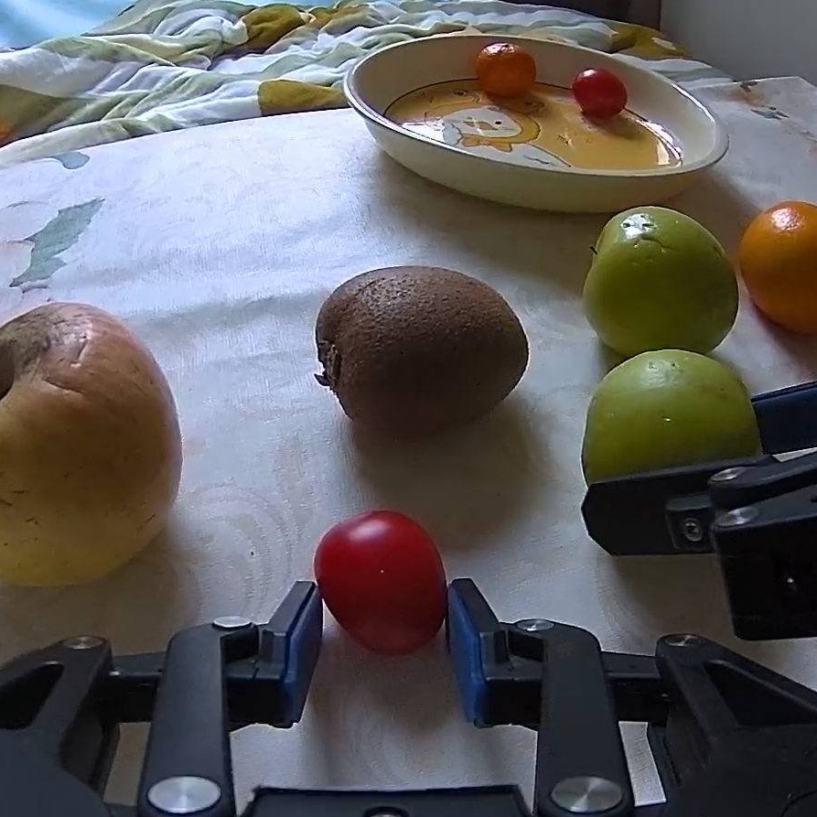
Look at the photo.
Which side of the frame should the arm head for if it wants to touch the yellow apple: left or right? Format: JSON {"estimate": "left"}
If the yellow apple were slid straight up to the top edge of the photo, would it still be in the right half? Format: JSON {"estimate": "no"}
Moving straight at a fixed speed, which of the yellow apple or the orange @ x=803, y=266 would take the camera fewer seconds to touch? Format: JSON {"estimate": "the yellow apple"}
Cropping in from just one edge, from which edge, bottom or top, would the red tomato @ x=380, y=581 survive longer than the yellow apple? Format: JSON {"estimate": "top"}
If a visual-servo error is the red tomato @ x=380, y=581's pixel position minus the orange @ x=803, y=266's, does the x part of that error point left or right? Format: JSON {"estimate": "left"}
